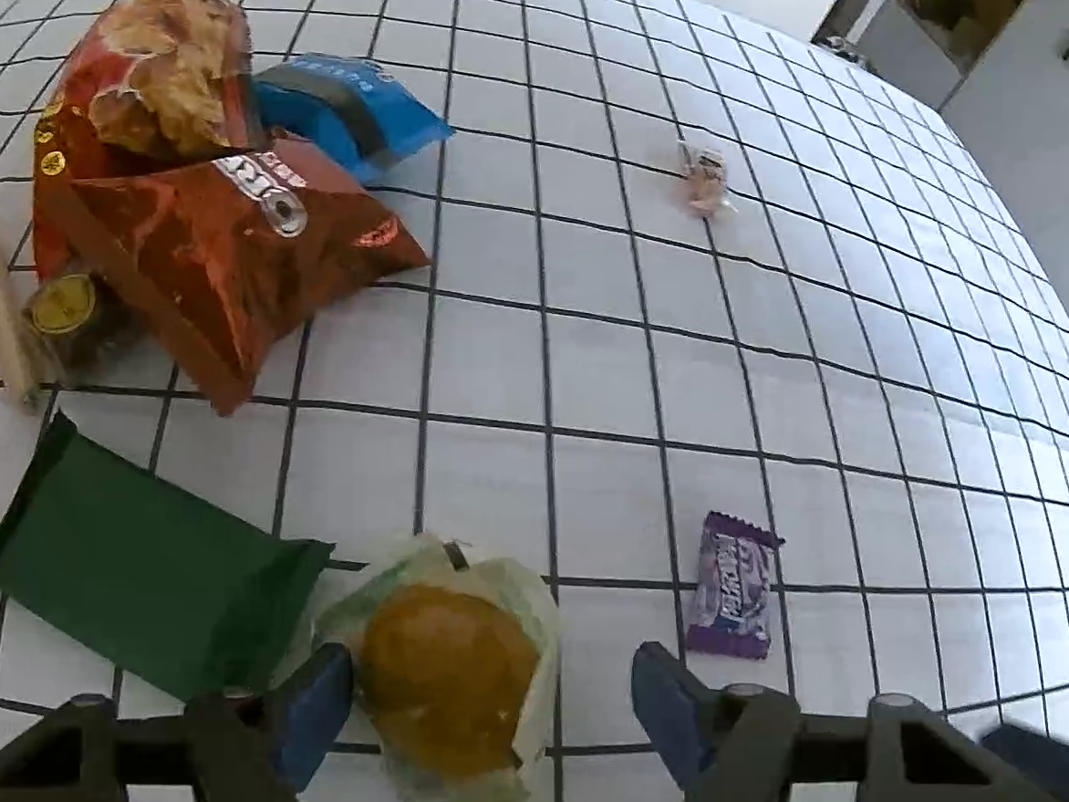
A box must be placed so both the small purple packet near 736,550 and the green packet near 159,579 are to its left in the image. Which one should it sit just beside, the green packet near 159,579 or the small purple packet near 736,550?
the small purple packet
Going left to right through the image, is the green packet near 159,579 the first of the green packet near 159,579 and the blue packet near 346,106 you would count?
yes
If someone viewed this photo upside down, would the small purple packet near 736,550 look higher than the blue packet near 346,106 to them?
yes
For someone behind the camera facing the same way, is the red snack bag near 224,250 on their right-hand side?
no
If this photo were rotated 180 degrees, which would then sit nearer the bottom edge, the blue packet near 346,106 or the small purple packet near 736,550?
the blue packet
Pushing the small purple packet near 736,550 from its right side in the image, would it travel toward the edge or the middle of the photo?
the middle
